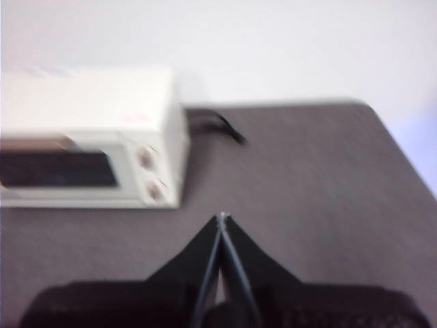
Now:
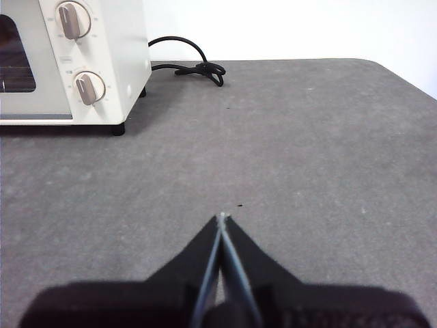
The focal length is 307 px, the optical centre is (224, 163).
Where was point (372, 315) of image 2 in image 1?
on the gripper
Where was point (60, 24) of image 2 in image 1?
[139, 160]
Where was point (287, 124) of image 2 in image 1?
[291, 192]
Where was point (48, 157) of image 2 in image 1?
[129, 231]
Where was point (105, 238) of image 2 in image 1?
hidden
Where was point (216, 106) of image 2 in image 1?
[238, 170]
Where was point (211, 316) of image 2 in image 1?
on the gripper
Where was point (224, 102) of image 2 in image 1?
[244, 166]
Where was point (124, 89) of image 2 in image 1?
[176, 181]
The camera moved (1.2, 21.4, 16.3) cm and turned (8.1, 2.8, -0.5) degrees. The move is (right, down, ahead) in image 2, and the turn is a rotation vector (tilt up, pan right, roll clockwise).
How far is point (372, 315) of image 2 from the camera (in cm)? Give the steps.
Same point in image 1: it moves with the camera, so can't triangulate
Depth by eye ≈ 5.2 cm
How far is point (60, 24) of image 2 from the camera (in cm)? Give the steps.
Same point in image 1: (139, 160)
Lens distortion: small
With the camera's turn undone = (139, 160) rotated by (-8.1, -2.8, 0.5) degrees = (122, 203)
Parallax in y = 203 - 24 = 179 px
Pixels from centre = 203 - 163 = 40 px
Depth = (focal length * move down - pixels from centre * move ahead) / parallax = (307 * 21.4 - 40 * 16.3) / 179 = (6569.8 - 652) / 179 = 5917.8 / 179 = 33.1 cm
